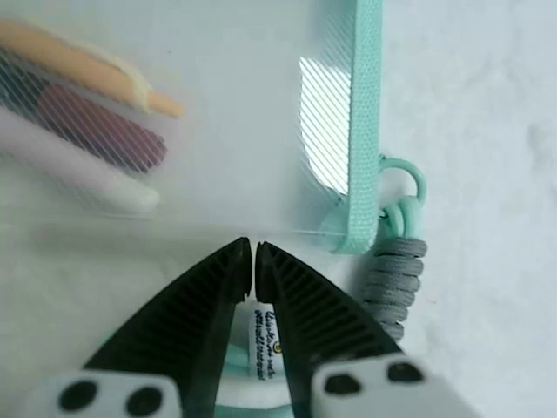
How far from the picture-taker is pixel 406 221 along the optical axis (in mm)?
162

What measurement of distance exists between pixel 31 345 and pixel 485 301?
19.0cm

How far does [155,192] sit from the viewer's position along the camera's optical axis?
15.4 cm

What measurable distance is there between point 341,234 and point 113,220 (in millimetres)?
91

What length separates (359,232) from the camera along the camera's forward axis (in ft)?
0.52

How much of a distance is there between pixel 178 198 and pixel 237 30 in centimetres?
7.5

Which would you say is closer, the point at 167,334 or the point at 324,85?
the point at 167,334

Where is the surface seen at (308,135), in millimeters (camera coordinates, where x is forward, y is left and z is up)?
(168, -9, 32)

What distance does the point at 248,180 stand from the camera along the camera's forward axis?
0.16 m

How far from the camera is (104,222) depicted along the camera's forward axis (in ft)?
0.51

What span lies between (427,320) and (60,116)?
0.571ft

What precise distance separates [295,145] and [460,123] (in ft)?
0.25

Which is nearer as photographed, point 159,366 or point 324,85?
point 159,366

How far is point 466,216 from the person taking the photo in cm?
17.9

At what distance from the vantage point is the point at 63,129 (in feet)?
0.50

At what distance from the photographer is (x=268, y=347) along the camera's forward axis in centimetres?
14.9

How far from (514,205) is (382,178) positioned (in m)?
0.07

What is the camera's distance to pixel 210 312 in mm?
100

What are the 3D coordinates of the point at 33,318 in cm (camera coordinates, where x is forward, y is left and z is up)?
(15.0, 9.7, -4.1)

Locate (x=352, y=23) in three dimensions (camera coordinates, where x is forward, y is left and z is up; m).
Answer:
(0.173, -0.028, 0.081)

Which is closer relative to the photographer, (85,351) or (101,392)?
(101,392)
